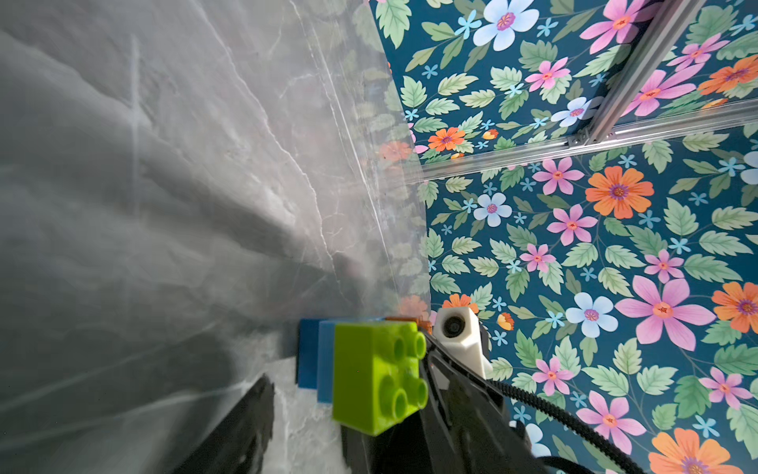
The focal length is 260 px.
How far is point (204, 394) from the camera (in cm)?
8.9
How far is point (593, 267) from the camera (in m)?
0.598
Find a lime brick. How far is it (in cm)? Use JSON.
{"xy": [380, 389], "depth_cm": 8.4}
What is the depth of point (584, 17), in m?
0.393
